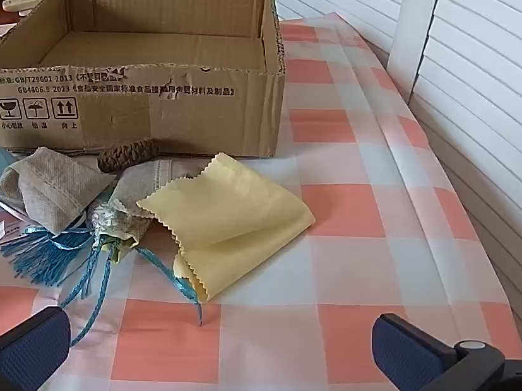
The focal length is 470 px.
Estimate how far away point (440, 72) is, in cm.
46.7
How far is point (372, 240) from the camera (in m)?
0.308
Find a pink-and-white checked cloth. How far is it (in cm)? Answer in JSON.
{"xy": [278, 357], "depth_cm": 24.0}
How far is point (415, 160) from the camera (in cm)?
37.9
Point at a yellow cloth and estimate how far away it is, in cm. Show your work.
Position in the image: (230, 218)
Endpoints: (197, 176), (258, 264)
Apparent size = sqrt((258 - 197)^2 + (264 - 176)^2) = 107 px
True size ≈ 7.1 cm
Depth = focal length * true size / apparent size = 470 * 7.1 / 107 = 31.2 cm
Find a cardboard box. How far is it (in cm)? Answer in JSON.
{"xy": [149, 47], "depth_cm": 51.2}
